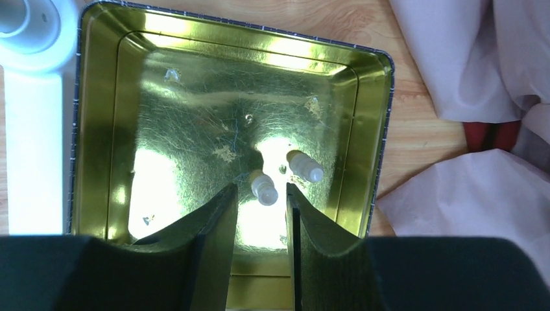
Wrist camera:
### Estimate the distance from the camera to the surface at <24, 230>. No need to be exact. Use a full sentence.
Measured from the camera, the surface at <24, 230> is 17 cm away.

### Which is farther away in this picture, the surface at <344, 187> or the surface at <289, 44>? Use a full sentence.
For the surface at <344, 187> versus the surface at <289, 44>, the deeper object is the surface at <344, 187>.

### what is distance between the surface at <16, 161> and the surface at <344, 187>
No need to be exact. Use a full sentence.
A string stretched from the surface at <16, 161> to the surface at <344, 187> would measure 22 cm.

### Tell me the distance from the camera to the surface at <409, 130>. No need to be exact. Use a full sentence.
As far as I can tell, the surface at <409, 130> is 23 cm from the camera.

